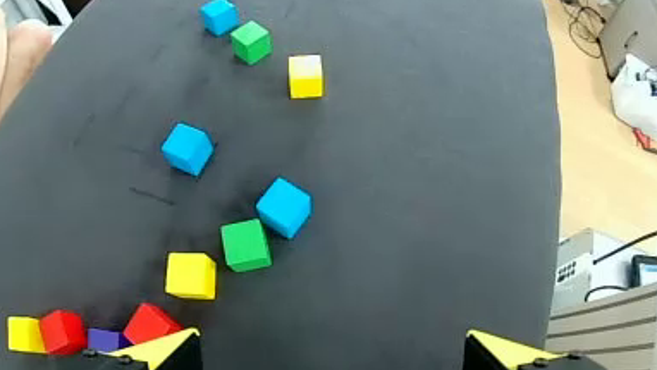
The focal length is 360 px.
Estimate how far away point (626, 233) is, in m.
1.10
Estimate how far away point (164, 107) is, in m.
0.34
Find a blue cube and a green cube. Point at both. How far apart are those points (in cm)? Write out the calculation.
Blue cube: pixel (286, 205), depth ≈ 26.7 cm
Green cube: pixel (243, 238), depth ≈ 25.7 cm
Gap across the image ≈ 3.9 cm
Depth gap = 26.7 − 25.7 = 1.0 cm
Straight-line distance = √(gap across the image² + depth gap²) = √(3.9² + 1.0²) = 4.0 cm
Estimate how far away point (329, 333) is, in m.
0.26
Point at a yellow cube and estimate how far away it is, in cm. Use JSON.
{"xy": [190, 272], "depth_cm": 24.5}
